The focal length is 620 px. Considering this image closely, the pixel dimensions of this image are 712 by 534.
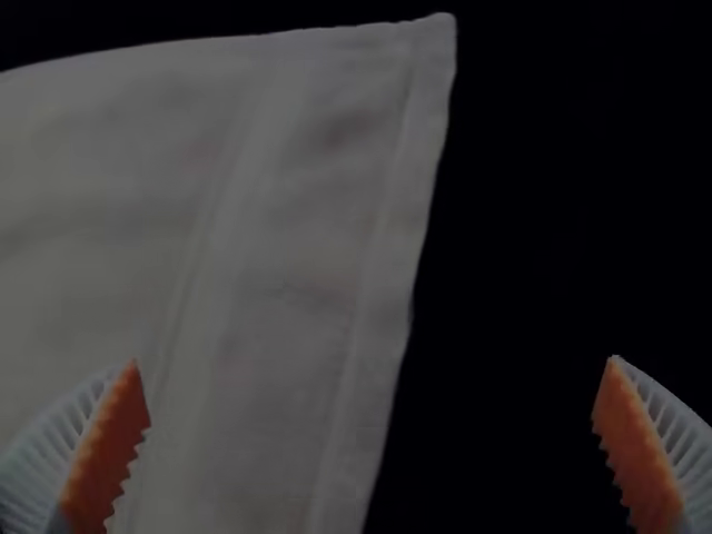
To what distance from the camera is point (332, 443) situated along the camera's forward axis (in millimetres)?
187

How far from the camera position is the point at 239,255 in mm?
225

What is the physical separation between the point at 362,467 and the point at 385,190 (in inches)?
3.90

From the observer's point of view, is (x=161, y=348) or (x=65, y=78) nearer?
(x=161, y=348)

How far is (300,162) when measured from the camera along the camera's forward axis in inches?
9.33

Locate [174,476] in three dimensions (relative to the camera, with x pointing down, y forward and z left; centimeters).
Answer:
(6.8, 19.3, 6.6)

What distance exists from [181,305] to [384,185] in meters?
0.09

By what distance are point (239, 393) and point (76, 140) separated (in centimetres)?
16.8

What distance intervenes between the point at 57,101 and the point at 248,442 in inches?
8.83

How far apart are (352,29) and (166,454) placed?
0.20 metres

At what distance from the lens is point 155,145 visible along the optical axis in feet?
0.86

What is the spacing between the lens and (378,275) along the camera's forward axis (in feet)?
0.68

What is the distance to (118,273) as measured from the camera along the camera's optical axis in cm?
23.4

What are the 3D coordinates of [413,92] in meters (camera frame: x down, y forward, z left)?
(-0.076, 0.240, -0.020)

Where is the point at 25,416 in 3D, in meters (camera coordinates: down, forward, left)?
(0.058, 0.216, 0.144)

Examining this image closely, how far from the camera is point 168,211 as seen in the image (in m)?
0.24

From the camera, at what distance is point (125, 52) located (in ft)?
0.98

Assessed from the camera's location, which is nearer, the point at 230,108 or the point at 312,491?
the point at 312,491

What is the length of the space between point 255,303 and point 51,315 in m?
0.10

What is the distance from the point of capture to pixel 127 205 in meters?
0.25
